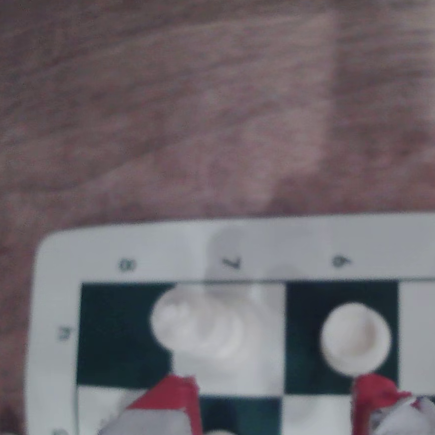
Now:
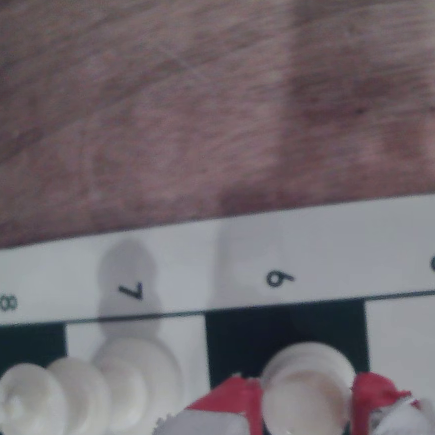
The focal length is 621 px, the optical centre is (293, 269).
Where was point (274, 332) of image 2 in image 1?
[335, 298]
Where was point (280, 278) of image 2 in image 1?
[342, 261]
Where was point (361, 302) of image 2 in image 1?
[396, 282]
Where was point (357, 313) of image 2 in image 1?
[394, 289]
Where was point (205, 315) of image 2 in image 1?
[286, 284]
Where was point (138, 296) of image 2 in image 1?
[237, 267]
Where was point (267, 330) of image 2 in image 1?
[330, 297]
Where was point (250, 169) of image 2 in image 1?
[326, 185]
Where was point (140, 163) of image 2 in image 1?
[245, 173]
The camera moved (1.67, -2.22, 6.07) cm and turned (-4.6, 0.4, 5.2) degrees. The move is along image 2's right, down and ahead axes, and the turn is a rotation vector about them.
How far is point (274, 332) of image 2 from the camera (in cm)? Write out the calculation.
Match in image 1: (335, 298)
Lens distortion: small
Corrected for the turn = (335, 298) rotated by (4.6, -0.4, -5.2) degrees = (331, 244)
Shift in y = 244 - 332 = -88 px
Pixels from centre = 244 - 269 = -25 px
Depth = (focal length · move down - pixels from centre · move ahead) / shift = (621 · (-2.22) - (-25) · 6.07) / (-88) = (-1378.62 - (-151.75)) / (-88) = -1226.87 / (-88) = 13.9 cm
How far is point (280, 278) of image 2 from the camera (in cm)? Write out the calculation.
Match in image 1: (342, 261)
Lens distortion: small
Corrected for the turn = (342, 261) rotated by (4.6, -0.4, -5.2) degrees = (335, 207)
Shift in y = 207 - 278 = -71 px
Pixels from centre = 207 - 269 = -62 px
Depth = (focal length · move down - pixels from centre · move ahead) / shift = (621 · (-2.22) - (-62) · 6.07) / (-71) = (-1378.62 - (-376.34)) / (-71) = -1002.28 / (-71) = 14.1 cm
